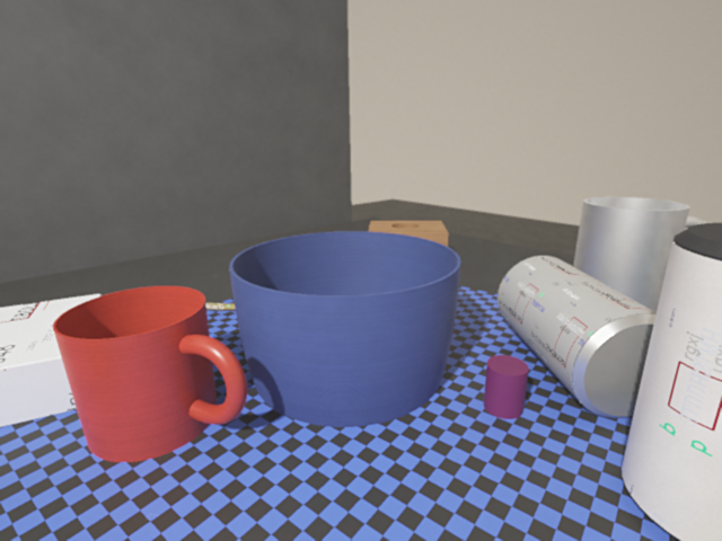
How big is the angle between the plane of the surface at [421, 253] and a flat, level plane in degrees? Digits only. 89
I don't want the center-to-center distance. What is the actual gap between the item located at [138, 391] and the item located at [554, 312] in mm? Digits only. 176
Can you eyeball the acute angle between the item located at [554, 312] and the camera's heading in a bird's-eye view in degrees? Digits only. 3
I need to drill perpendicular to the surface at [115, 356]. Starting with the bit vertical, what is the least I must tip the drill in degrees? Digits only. 89
